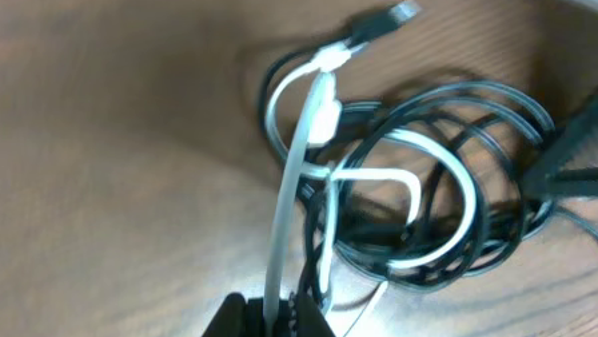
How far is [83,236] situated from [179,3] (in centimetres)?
14.4

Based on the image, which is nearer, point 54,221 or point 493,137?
point 54,221

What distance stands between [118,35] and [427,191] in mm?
201

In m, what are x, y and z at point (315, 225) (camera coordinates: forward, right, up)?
(0.242, 0.009, -0.031)

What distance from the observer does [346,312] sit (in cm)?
24.7

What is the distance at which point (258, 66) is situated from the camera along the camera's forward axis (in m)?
0.251

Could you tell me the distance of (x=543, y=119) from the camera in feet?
0.865

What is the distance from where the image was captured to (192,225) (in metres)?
0.240

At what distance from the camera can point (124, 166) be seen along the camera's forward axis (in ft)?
0.781

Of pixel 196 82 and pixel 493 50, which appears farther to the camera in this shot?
pixel 493 50

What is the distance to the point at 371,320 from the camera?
0.249m

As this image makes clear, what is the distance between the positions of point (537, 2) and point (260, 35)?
0.171 m

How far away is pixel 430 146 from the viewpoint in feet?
0.822

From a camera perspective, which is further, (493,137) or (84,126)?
(493,137)

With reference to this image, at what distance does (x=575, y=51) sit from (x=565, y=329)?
0.543 feet

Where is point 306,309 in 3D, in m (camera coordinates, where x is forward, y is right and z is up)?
(0.084, 0.001, -0.027)

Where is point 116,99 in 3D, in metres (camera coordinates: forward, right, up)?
(0.240, -0.104, 0.039)

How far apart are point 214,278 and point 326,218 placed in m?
0.071

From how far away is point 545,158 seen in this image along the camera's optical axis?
239mm

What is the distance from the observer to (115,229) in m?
0.235

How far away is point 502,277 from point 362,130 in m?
0.118
